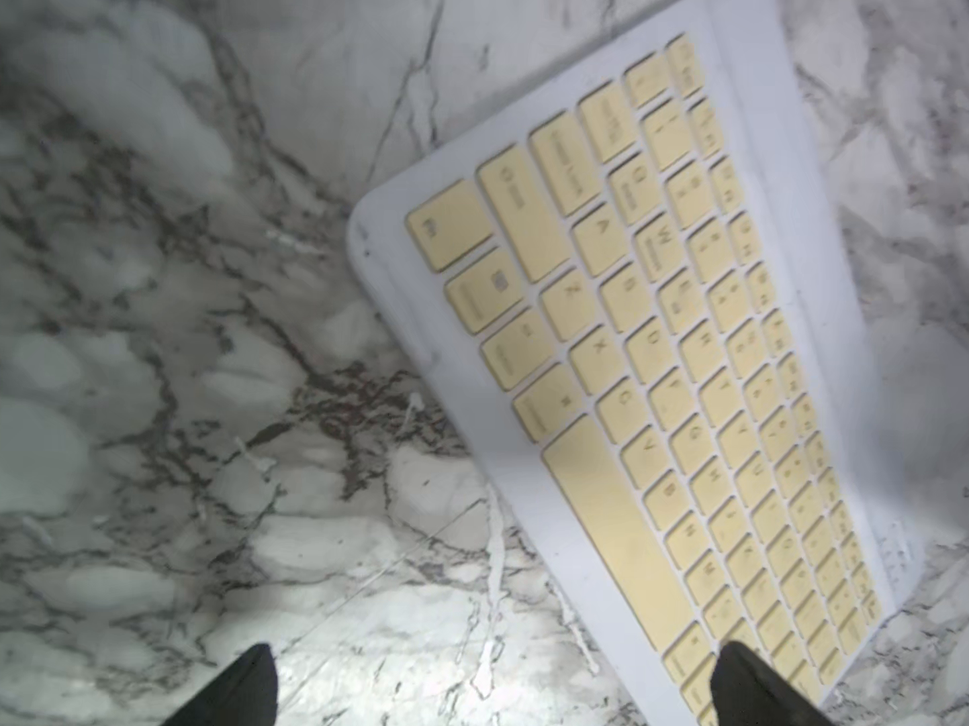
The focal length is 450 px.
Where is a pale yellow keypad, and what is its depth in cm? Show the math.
Location: (449, 225)
Edges: (419, 245), (482, 205)
Size in pixels = √((482 − 419)² + (245 − 205)²) = 75 px
Actual size ≈ 1.9 cm
Depth = focal length × actual size ÷ size in pixels = 450 × 1.9 ÷ 75 = 11.4 cm
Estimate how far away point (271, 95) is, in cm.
9.4
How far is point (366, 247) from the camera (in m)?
0.105
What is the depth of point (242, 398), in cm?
9.8
